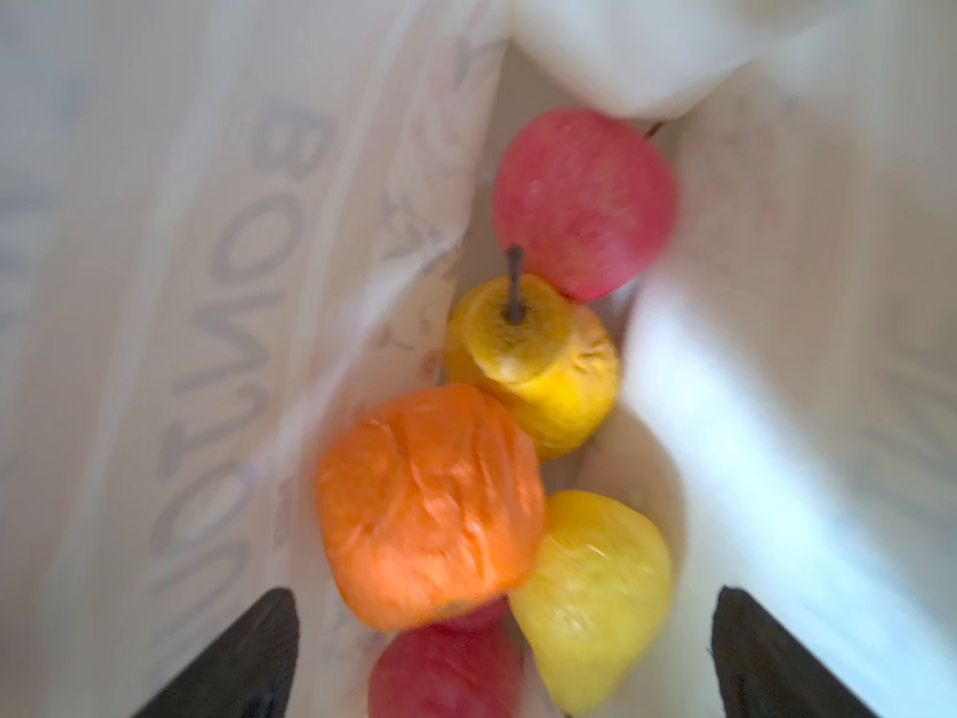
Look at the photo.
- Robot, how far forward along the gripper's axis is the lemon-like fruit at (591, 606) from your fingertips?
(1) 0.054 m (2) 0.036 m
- 2
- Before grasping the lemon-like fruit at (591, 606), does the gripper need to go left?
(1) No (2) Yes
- 1
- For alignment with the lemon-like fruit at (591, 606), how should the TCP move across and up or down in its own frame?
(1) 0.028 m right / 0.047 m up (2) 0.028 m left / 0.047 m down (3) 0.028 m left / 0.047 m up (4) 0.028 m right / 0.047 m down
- 4
